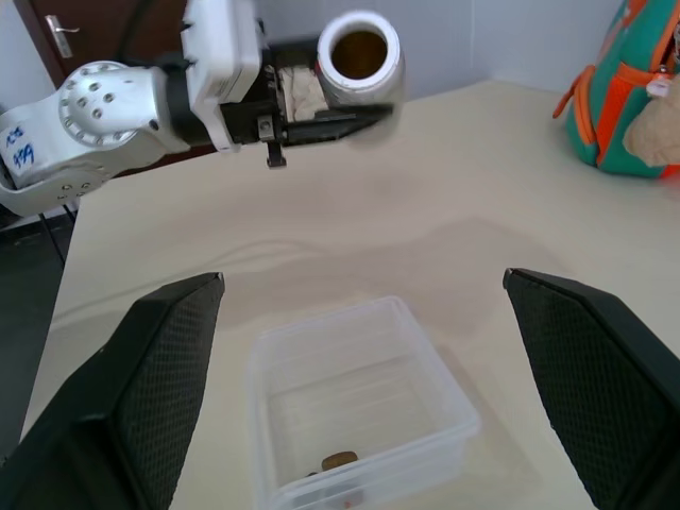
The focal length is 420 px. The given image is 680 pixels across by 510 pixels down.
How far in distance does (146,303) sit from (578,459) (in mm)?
81

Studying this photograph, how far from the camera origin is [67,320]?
0.365 metres

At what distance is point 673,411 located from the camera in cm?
5.4

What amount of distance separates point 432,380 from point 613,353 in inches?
7.32

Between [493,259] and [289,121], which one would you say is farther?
[493,259]

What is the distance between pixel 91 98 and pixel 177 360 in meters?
0.231

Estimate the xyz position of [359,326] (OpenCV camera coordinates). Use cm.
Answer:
(1.7, 4.7, 26.6)

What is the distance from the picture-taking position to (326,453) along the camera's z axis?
228mm

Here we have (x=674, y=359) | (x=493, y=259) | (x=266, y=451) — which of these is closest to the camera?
(x=674, y=359)

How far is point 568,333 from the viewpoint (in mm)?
75

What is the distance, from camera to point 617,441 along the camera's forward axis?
0.063 metres

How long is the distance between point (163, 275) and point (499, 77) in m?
0.748

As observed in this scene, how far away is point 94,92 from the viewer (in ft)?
0.795

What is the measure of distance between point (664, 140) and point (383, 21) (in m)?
0.301

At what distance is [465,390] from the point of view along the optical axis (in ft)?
0.818

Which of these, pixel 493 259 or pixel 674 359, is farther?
pixel 493 259

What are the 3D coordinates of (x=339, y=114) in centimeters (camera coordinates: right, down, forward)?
(0.4, -8.0, 24.1)

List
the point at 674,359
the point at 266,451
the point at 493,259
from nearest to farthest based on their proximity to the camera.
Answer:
the point at 674,359, the point at 266,451, the point at 493,259

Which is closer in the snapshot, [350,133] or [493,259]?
[350,133]

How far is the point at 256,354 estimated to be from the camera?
0.831 feet

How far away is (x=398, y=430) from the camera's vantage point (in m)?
0.234

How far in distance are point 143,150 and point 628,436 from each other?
10.73 inches

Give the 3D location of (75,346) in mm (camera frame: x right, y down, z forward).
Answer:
(-209, 77, 336)
